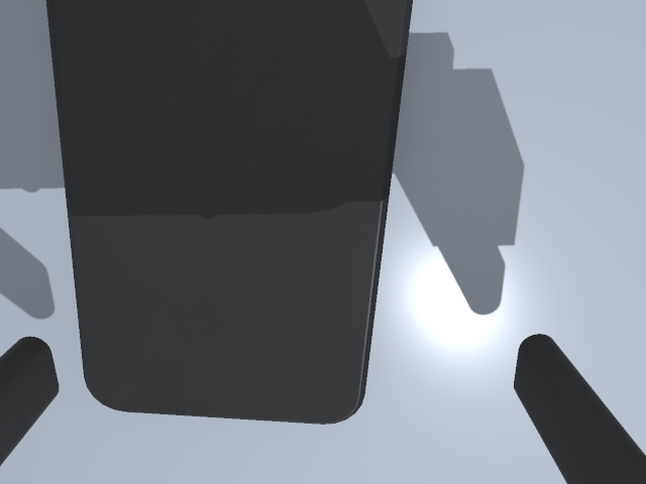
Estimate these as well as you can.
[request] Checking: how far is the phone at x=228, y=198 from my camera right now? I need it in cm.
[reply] 11.5
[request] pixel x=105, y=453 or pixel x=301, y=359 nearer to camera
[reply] pixel x=301, y=359
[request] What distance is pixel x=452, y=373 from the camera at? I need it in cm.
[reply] 14.0
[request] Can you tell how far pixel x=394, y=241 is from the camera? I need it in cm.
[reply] 12.7
